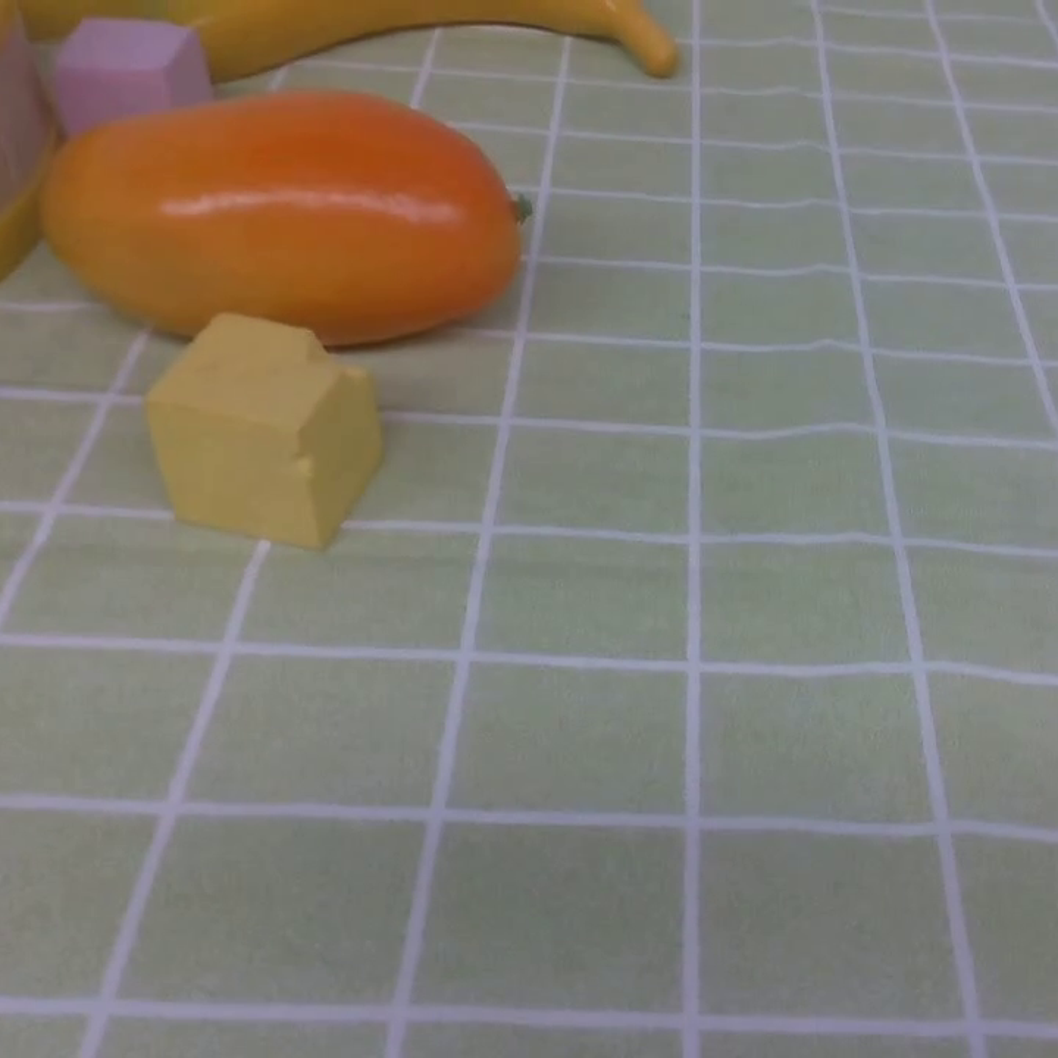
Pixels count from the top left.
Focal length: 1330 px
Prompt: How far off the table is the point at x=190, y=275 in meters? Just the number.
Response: 0.027

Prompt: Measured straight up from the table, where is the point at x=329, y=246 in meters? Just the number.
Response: 0.035

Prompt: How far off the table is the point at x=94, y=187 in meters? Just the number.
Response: 0.041

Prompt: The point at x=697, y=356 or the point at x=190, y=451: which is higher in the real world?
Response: point at x=190, y=451

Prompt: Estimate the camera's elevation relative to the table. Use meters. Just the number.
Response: 0.210

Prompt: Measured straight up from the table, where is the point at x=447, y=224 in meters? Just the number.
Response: 0.038

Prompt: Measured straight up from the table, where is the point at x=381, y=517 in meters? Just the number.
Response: 0.000

